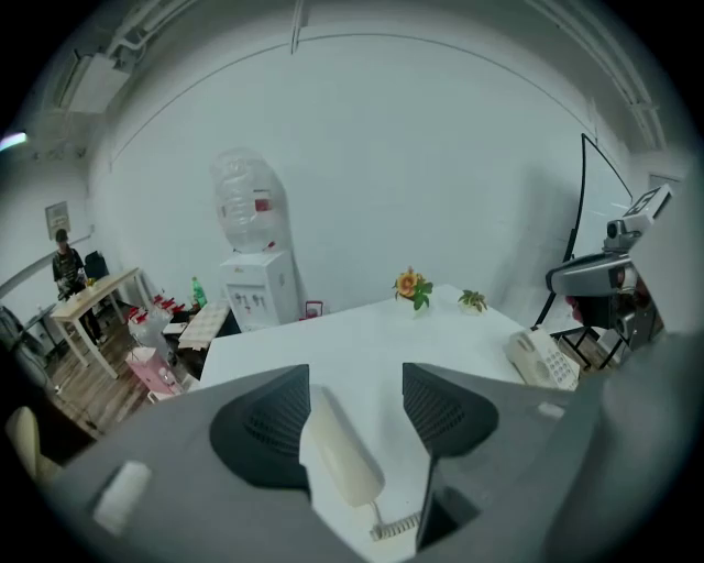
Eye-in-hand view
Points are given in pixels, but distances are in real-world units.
How long would a straight line from the point at (365, 252) to the point at (267, 221) be?
Answer:
53.1 cm
Is the camera more than 30 cm away from the point at (257, 236)? Yes or no?
Answer:
yes
what is distance of the point at (260, 399) to the camera
Answer:
5.0 cm
Looking at this photo, what's the depth of the point at (267, 221)?
Answer:
72.4 cm
